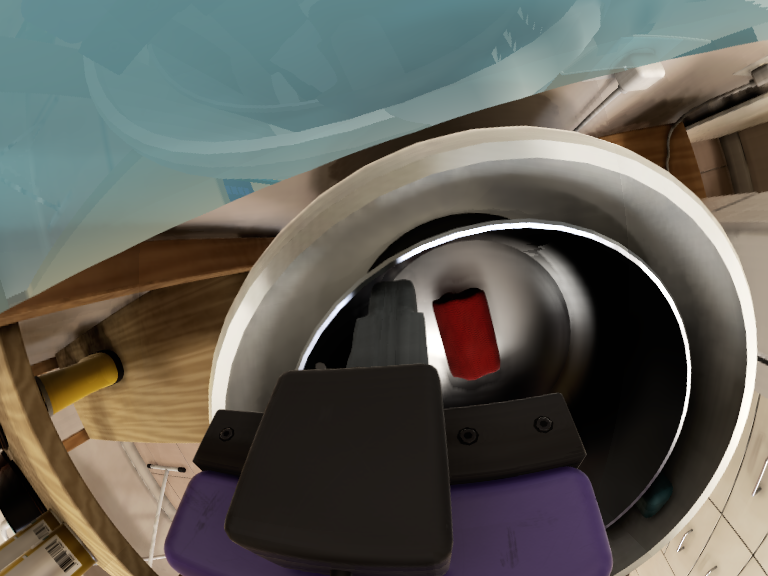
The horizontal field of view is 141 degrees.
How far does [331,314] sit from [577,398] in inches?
11.29

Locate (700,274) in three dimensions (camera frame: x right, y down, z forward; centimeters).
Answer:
(17.4, -0.7, 10.9)

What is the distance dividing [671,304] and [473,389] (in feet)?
0.874

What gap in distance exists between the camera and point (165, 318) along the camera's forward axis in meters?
0.461

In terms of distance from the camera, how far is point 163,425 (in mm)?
512

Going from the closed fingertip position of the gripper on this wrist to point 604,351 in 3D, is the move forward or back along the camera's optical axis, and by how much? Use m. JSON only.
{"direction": "forward", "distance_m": 0.083}

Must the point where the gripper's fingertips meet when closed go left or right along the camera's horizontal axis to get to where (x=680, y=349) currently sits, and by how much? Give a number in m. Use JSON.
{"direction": "right", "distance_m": 0.172}

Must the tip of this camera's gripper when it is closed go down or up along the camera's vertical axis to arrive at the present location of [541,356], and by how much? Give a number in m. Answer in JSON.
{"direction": "down", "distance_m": 0.074}

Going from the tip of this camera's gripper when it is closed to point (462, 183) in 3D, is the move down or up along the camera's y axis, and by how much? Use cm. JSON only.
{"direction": "up", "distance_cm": 6.3}

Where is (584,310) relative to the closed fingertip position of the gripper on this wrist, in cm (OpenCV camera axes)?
(19.7, 1.5, 11.3)

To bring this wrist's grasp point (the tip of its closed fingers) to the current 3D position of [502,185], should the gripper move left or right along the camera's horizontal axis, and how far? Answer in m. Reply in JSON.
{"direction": "right", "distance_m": 0.064}

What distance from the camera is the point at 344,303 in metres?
0.149

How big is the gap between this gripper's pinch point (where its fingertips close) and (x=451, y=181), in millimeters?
67

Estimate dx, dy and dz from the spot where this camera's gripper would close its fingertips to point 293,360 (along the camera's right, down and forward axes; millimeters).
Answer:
(-74, 46, 66)

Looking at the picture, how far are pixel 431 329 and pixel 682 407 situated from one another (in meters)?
0.268

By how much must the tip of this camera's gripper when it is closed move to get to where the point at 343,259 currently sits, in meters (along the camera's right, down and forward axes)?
(-0.034, -0.028, 0.054)

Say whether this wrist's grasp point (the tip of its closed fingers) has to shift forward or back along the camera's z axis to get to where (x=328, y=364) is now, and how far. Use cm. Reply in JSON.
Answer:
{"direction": "forward", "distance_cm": 5.7}

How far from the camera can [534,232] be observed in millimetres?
155

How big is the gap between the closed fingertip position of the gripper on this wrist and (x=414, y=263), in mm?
192

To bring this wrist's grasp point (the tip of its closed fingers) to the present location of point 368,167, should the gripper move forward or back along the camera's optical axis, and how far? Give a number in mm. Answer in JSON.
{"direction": "back", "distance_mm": 52}
